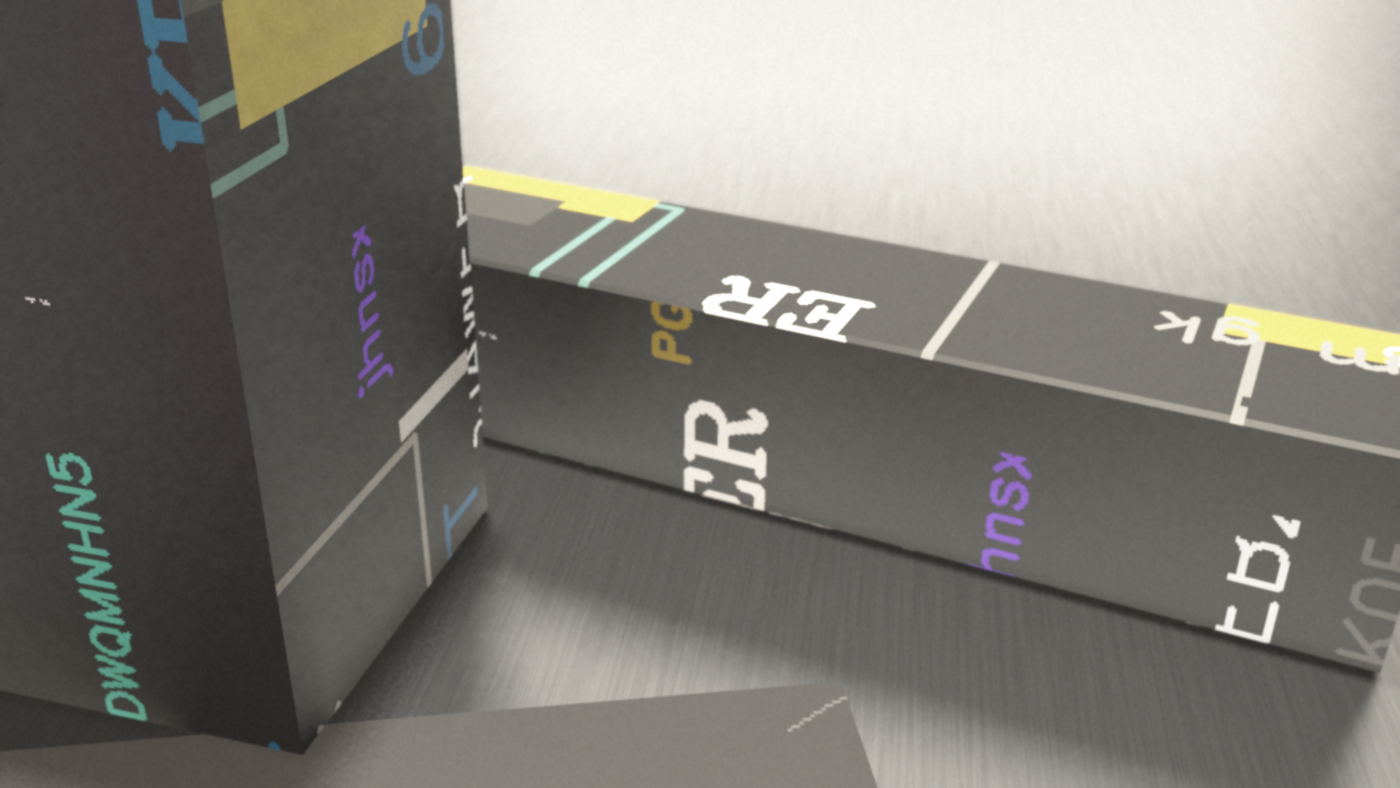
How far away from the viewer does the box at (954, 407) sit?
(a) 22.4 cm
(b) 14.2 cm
a
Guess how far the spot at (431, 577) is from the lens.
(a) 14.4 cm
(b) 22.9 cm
b
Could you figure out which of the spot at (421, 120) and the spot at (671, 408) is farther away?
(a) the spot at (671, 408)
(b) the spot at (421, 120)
a
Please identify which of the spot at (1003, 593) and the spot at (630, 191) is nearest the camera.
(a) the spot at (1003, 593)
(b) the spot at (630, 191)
a
